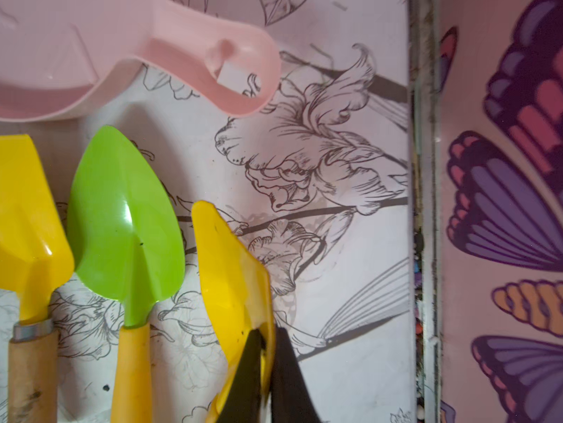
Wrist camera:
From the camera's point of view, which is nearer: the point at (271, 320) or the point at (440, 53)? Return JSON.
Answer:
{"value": "point at (271, 320)"}
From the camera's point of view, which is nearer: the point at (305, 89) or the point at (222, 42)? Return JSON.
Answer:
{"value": "point at (222, 42)"}
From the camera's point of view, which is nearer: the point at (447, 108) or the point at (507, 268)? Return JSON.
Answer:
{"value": "point at (507, 268)"}
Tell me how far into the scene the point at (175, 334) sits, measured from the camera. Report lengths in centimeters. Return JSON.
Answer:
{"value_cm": 15.8}
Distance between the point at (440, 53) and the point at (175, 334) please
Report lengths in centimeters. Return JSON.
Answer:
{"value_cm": 28.1}
